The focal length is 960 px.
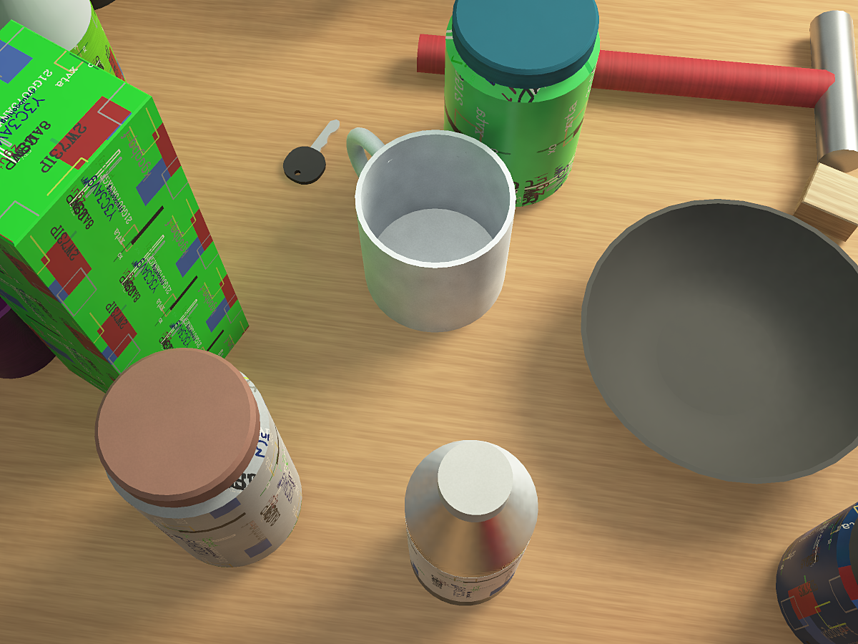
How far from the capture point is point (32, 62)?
1.231ft

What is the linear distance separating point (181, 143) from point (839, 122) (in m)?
0.416

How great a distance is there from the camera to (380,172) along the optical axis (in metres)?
0.533

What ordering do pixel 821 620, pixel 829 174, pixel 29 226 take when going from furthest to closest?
pixel 829 174 → pixel 821 620 → pixel 29 226

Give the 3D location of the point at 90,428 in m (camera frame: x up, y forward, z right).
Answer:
(-0.060, 0.542, -0.191)

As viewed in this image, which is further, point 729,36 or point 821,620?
point 729,36

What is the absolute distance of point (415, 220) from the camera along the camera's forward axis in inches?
23.34

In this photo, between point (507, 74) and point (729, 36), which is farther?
point (729, 36)

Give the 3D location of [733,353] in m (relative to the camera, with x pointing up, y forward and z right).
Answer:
(-0.018, 0.556, 0.176)

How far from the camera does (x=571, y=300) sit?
0.574 metres

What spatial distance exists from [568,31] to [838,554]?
0.930 feet

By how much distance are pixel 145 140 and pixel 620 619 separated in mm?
332

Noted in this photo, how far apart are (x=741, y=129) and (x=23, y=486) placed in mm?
488

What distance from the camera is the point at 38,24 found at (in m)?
0.474

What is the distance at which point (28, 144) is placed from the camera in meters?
0.359

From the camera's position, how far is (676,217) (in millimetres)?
556

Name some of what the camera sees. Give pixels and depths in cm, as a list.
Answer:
- hammer [740,81]: 61.2 cm
- key [309,158]: 61.3 cm

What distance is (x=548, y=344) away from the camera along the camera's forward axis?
1.846ft
